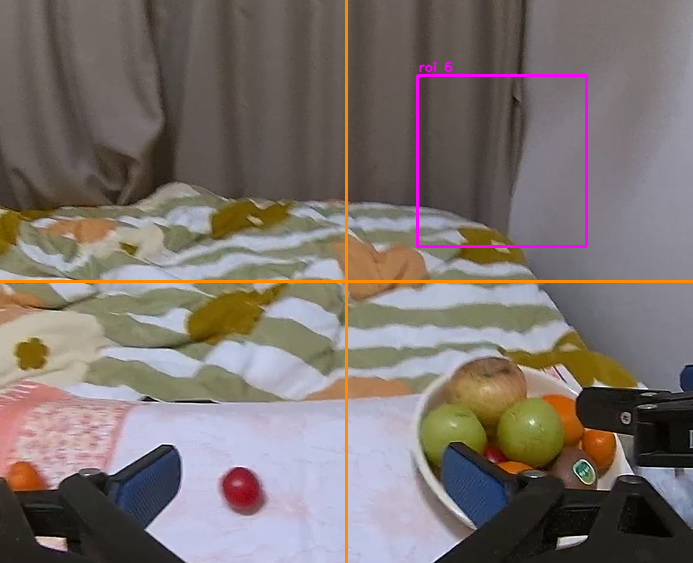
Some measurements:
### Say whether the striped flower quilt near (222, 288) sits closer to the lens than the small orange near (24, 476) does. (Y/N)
N

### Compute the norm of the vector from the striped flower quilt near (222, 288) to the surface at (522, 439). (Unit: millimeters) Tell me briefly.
Approximately 720 mm.

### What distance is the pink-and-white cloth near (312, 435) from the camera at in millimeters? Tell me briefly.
Approximately 374 mm.

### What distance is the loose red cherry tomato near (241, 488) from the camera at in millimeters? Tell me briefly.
Roughly 297 mm from the viewpoint.

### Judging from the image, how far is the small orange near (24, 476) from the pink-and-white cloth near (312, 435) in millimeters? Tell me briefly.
Roughly 252 mm.

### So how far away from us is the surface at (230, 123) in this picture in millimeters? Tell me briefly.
Around 1335 mm.

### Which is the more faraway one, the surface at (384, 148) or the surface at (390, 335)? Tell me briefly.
The surface at (384, 148) is farther.

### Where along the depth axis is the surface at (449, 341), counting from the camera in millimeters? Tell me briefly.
The depth is 802 mm.

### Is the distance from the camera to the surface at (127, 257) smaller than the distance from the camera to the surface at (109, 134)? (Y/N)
Y

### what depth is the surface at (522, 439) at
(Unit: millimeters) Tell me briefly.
Looks like 309 mm.

